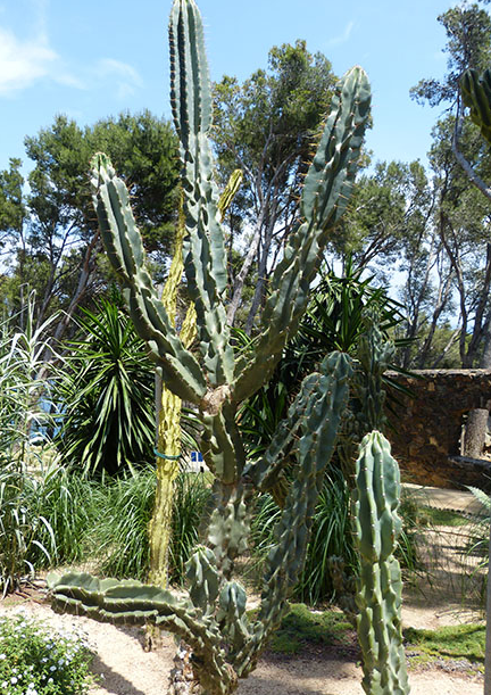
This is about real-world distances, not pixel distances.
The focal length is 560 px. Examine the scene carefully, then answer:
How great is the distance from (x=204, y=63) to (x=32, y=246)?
1542 centimetres

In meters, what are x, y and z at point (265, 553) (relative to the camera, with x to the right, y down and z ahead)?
(0.15, 1.52, 4.17)

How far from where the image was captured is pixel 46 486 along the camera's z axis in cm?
423

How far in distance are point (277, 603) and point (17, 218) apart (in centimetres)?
1657

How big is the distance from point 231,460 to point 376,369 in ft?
3.57

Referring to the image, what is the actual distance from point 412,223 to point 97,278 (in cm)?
1024

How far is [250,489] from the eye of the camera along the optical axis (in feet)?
7.64

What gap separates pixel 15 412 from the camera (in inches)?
149

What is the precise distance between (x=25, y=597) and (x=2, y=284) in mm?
16052

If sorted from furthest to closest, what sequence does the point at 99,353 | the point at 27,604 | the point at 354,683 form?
1. the point at 99,353
2. the point at 27,604
3. the point at 354,683

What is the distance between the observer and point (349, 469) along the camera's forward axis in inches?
119

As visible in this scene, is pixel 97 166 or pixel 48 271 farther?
pixel 48 271

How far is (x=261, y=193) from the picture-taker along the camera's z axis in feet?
49.6

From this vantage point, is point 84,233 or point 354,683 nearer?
point 354,683

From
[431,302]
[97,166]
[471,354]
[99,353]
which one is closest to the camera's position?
[97,166]

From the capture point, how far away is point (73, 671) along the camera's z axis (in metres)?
2.69

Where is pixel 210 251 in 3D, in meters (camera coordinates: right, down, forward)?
(-0.15, -0.41, 2.41)

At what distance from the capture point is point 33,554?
419 cm

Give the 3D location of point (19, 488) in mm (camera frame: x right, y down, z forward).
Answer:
(-1544, 965, 3852)

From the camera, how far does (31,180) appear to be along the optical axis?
50.5 feet

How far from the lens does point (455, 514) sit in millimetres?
6807

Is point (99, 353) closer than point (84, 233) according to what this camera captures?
Yes

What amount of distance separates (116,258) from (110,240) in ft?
0.28
